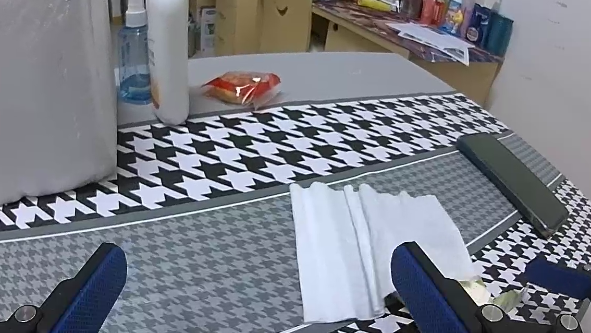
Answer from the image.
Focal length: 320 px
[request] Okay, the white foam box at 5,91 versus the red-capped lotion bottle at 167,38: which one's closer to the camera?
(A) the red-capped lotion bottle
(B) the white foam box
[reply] B
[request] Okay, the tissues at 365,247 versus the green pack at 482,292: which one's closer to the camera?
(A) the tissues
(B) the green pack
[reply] B
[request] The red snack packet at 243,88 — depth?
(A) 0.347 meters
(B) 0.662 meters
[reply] A
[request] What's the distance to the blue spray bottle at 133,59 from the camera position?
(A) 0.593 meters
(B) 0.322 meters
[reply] B
